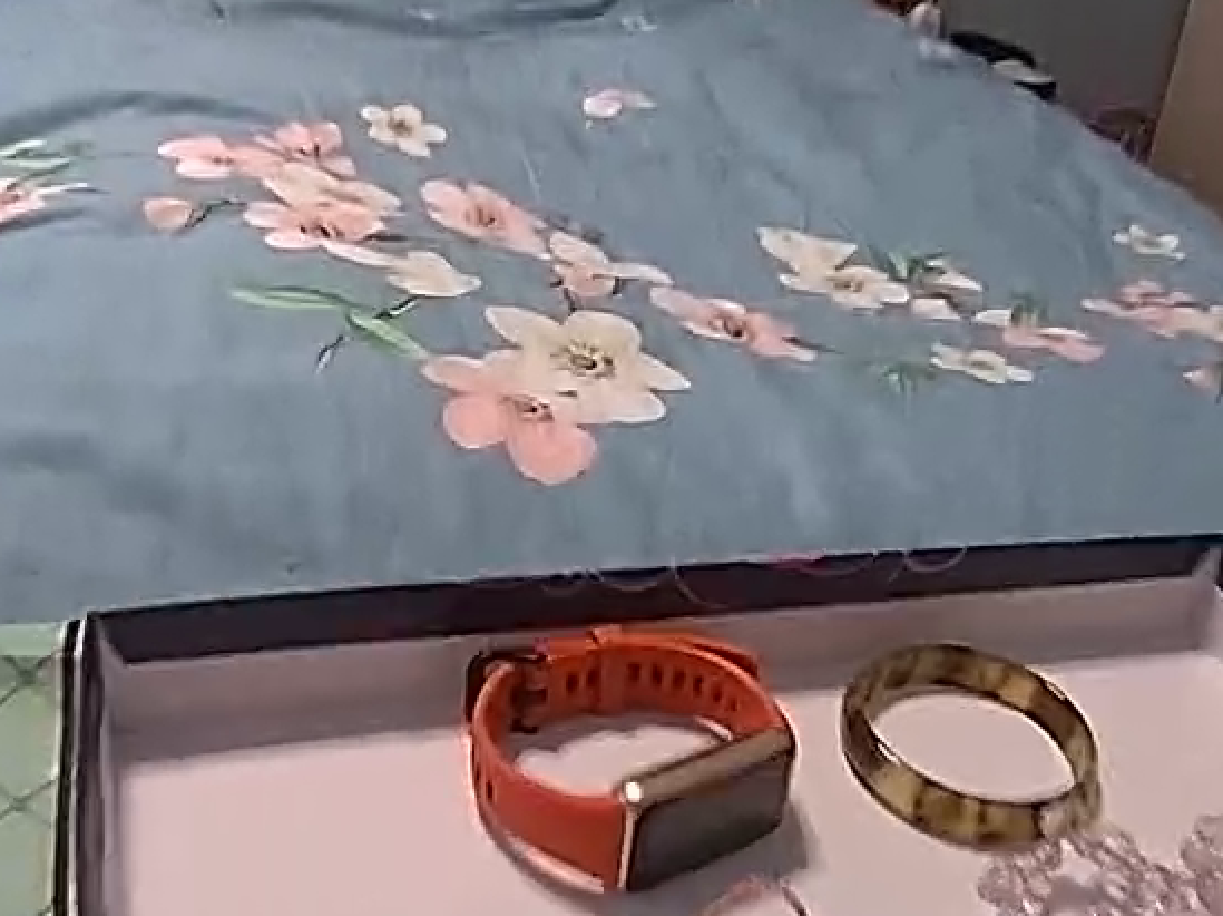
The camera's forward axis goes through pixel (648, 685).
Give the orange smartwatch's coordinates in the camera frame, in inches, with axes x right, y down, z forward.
(0.4, 1.3, 10.4)
